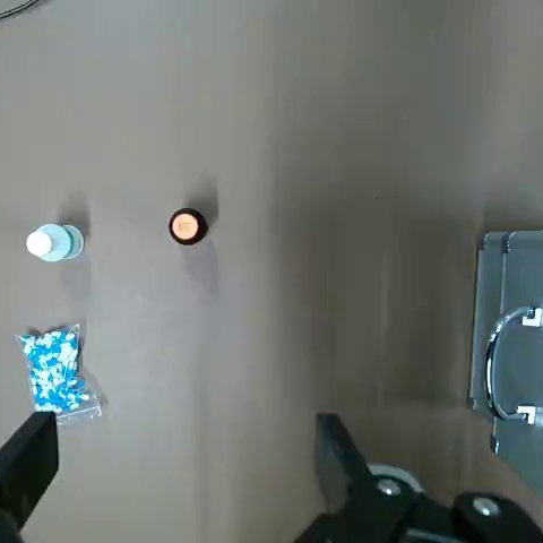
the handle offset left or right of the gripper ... 30.6 centimeters to the right
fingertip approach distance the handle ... 26.9 centimeters
